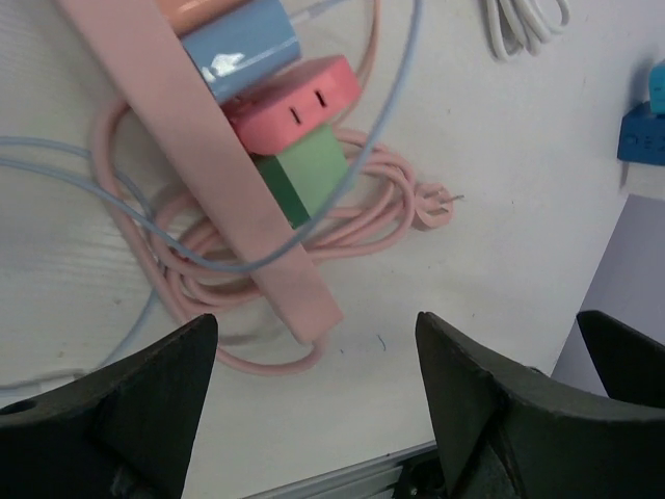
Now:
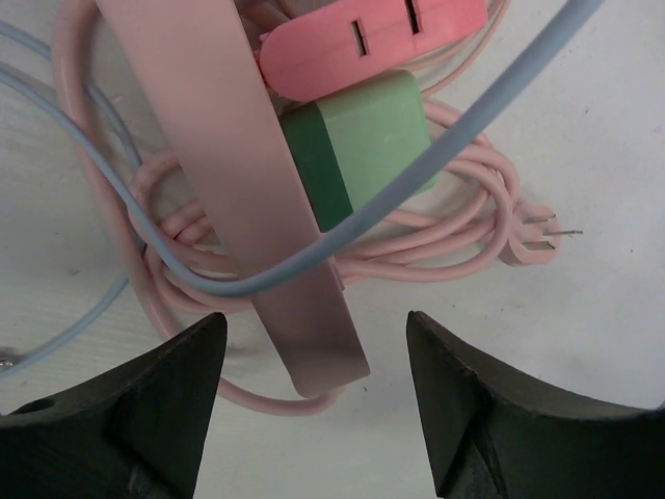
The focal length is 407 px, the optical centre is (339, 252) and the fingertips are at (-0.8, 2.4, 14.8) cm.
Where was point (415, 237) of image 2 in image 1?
[352, 224]
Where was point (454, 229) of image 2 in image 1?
[377, 213]
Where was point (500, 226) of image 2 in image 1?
[407, 204]
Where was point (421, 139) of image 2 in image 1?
[340, 164]
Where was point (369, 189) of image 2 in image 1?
[316, 201]
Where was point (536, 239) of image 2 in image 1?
[435, 208]
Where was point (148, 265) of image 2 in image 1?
[169, 283]
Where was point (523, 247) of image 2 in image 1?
[427, 215]
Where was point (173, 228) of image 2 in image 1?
[185, 251]
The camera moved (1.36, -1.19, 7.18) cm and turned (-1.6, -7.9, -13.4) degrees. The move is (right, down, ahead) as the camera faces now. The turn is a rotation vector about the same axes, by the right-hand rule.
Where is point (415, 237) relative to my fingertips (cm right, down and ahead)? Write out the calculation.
Same point in image 1: (352, 224)
Lens distortion: small
Without the rotation = (352, 224) rotated by (1.6, 7.9, 13.4) degrees = (416, 223)
Parallax in y = 223 - 237 = -14 px
Pixels from centre = 223 - 252 = -29 px
Depth = (focal length × move down - pixels from centre × move ahead) / parallax = (407 × (-1.19) - (-29) × 7.18) / (-14) = (-484.33 - (-208.22)) / (-14) = -276.11 / (-14) = 19.7 cm
Right of the camera = (x - centre x) × depth / focal length = (415 - 339) × 19.7 / 407 = 3.7 cm
Down from the camera = (y - centre y) × depth / focal length = (237 - 252) × 19.7 / 407 = -0.7 cm
Offset = (right, down, depth) - fingertips = (3.7, -0.7, 19.7) - (-0.8, 2.4, 14.8) = (4.5, -3.1, 4.9) cm
Between the fingers? no
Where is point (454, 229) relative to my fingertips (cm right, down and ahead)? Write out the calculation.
Same point in image 1: (377, 213)
Lens distortion: small
Without the rotation = (377, 213) rotated by (1.6, 7.9, 13.4) degrees = (444, 217)
Parallax in y = 217 - 229 = -12 px
Pixels from centre = 217 - 252 = -35 px
Depth = (focal length × move down - pixels from centre × move ahead) / parallax = (407 × (-1.19) - (-35) × 7.18) / (-12) = (-484.33 - (-251.3)) / (-12) = -233.03 / (-12) = 19.4 cm
Right of the camera = (x - centre x) × depth / focal length = (454 - 339) × 19.4 / 407 = 5.5 cm
Down from the camera = (y - centre y) × depth / focal length = (229 - 252) × 19.4 / 407 = -1.1 cm
Offset = (right, down, depth) - fingertips = (5.5, -1.1, 19.4) - (-0.8, 2.4, 14.8) = (6.3, -3.5, 4.6) cm
Between the fingers? no
